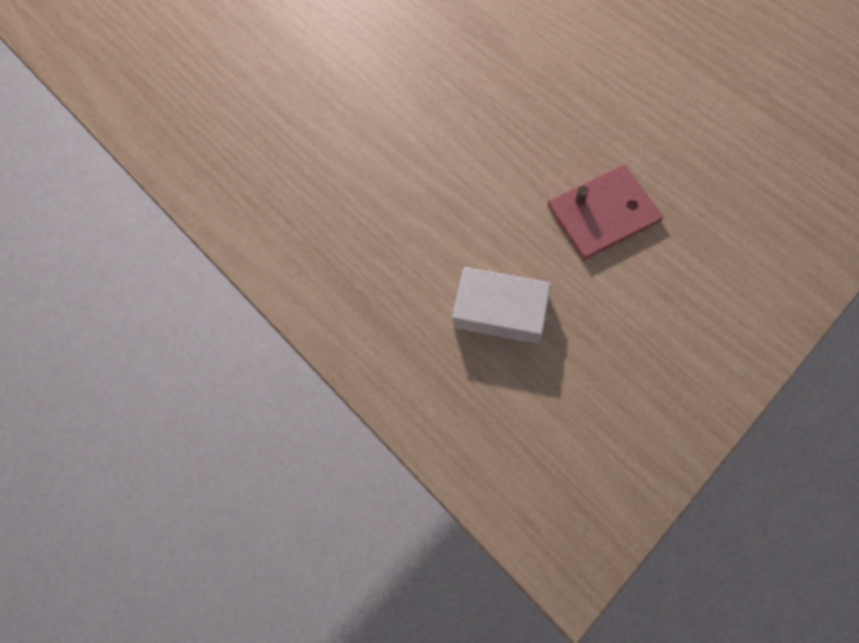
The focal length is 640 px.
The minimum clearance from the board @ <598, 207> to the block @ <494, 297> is 4.2 cm.
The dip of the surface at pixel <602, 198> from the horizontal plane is 0 deg.
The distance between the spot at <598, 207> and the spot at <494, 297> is 12.5 cm.
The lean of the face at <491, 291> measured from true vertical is 90 deg.
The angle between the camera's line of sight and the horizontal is 70 deg.
